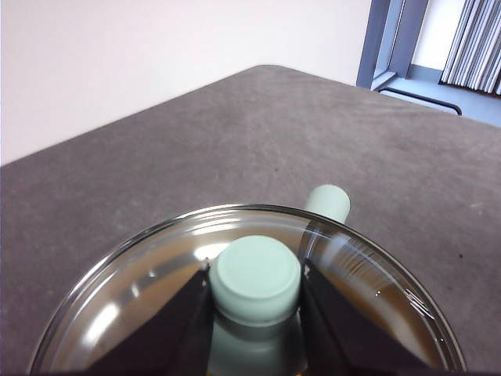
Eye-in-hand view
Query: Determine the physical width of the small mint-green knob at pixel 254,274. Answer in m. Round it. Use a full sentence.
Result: The span of the small mint-green knob at pixel 254,274 from edge to edge is 0.03 m.
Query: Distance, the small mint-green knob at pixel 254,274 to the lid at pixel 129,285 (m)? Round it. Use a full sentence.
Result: The segment joining the small mint-green knob at pixel 254,274 and the lid at pixel 129,285 has a length of 0.09 m.
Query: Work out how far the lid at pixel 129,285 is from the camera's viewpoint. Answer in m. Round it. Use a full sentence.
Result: From where the picture was taken, the lid at pixel 129,285 is about 0.17 m away.
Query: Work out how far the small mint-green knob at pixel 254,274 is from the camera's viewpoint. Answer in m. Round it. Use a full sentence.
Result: The distance between the lens and the small mint-green knob at pixel 254,274 is 0.11 m.
